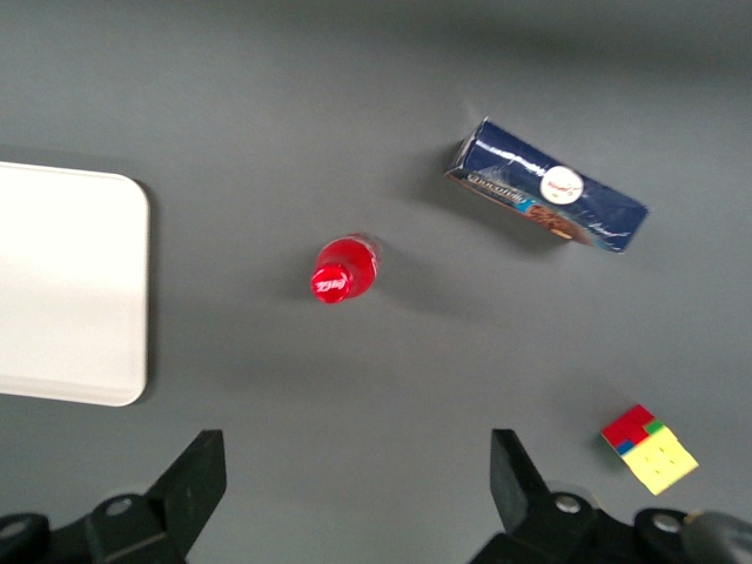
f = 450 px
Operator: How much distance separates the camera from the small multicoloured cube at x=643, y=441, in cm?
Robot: It's roughly 46.7 centimetres from the lens.
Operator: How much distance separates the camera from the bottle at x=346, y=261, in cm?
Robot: It's roughly 35.5 centimetres from the lens.
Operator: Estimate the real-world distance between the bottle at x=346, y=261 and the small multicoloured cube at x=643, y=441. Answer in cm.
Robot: My estimate is 36.8 centimetres.
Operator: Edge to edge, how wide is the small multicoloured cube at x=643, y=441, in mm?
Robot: Around 55 millimetres across.
